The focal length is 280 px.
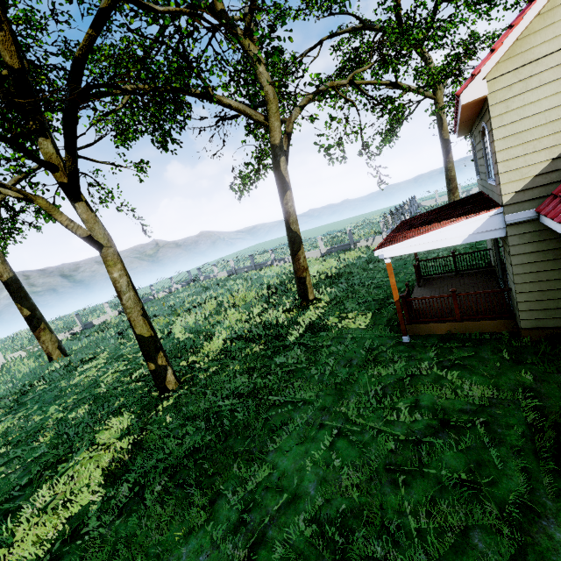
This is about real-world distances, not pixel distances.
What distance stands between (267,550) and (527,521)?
12.4 ft

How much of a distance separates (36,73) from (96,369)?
48.2 ft

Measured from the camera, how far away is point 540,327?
7145 millimetres

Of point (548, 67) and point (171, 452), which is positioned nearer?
point (548, 67)

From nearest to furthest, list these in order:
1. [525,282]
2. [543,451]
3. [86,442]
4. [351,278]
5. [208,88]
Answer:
[543,451] → [525,282] → [86,442] → [208,88] → [351,278]

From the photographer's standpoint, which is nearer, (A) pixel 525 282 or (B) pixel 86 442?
(A) pixel 525 282

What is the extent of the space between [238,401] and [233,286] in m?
20.1

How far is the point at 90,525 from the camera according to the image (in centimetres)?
577

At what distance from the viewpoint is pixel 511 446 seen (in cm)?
480

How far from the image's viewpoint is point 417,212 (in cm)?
2422

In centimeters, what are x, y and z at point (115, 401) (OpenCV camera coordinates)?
(-666, 489, 1130)

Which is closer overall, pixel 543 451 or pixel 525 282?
pixel 543 451

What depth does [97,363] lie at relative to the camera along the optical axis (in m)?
17.3

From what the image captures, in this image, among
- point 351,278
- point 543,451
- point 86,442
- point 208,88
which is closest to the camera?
point 543,451

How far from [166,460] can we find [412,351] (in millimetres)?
7347

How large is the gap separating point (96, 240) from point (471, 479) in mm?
12143

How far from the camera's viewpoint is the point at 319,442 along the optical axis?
6.23 meters

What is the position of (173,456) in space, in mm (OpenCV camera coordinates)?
(-2690, 4440, 7086)

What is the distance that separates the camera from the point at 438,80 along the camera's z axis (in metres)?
17.4

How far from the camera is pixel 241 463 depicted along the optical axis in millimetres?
6117

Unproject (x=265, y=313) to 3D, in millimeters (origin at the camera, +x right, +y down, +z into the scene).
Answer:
(-895, 1917, 16359)

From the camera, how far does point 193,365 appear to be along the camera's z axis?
12383mm

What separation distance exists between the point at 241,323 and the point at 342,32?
113 feet
